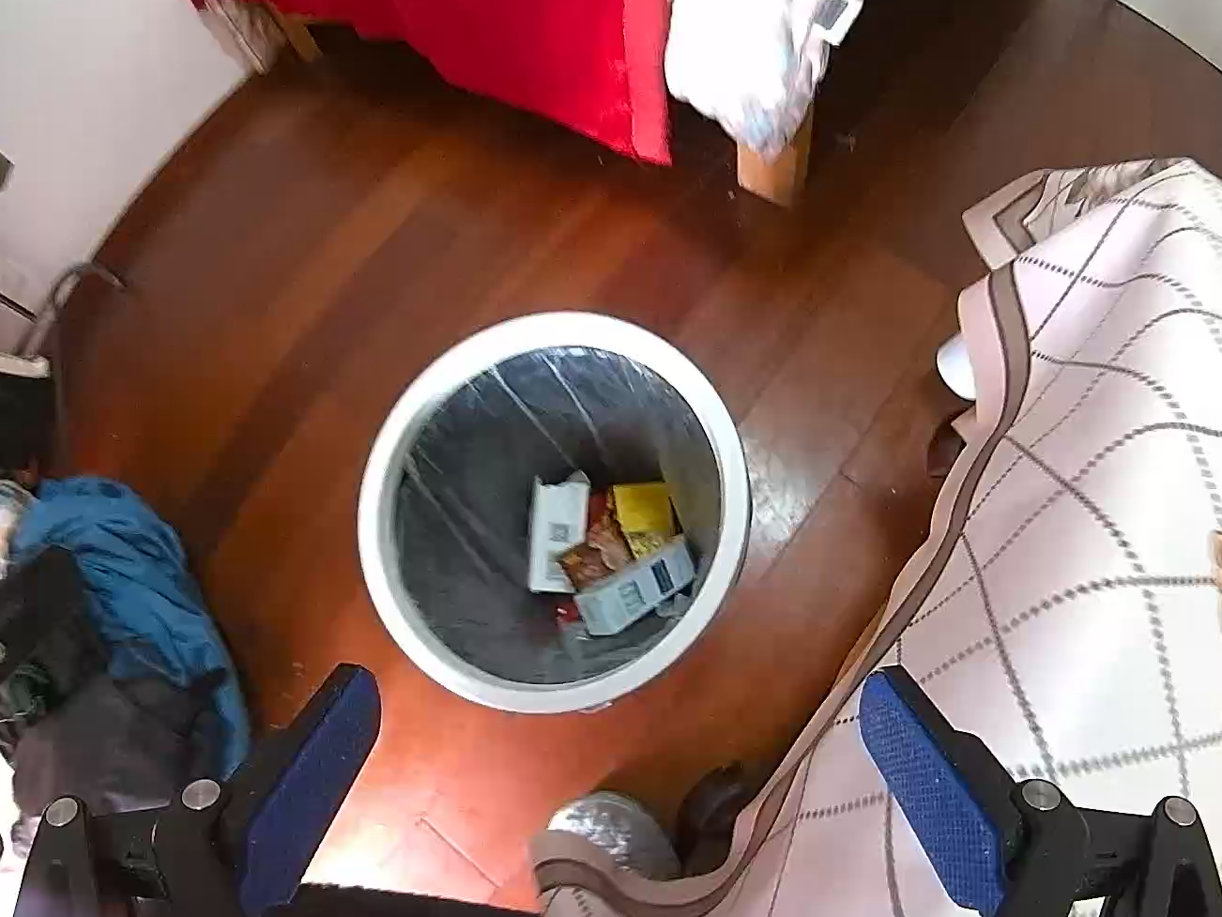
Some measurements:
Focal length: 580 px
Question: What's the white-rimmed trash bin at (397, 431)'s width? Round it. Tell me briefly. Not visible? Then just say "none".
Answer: Roughly 25cm.

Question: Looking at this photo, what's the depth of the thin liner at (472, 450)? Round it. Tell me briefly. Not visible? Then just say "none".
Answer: Close to 45cm.

